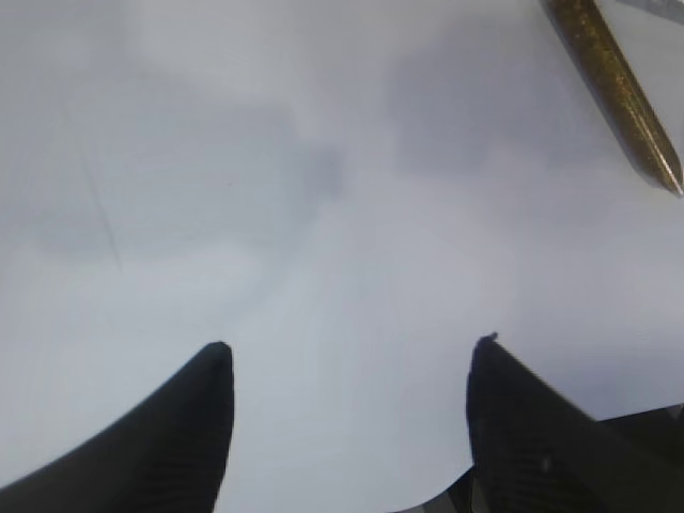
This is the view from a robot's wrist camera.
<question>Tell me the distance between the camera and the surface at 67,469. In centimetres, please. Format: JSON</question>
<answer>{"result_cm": 7.1}</answer>
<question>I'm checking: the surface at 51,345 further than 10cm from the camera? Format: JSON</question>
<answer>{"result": true}</answer>
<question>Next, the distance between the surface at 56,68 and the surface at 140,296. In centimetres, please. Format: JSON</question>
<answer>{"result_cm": 9.6}</answer>
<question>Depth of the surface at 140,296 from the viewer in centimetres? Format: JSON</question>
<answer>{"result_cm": 22.3}</answer>
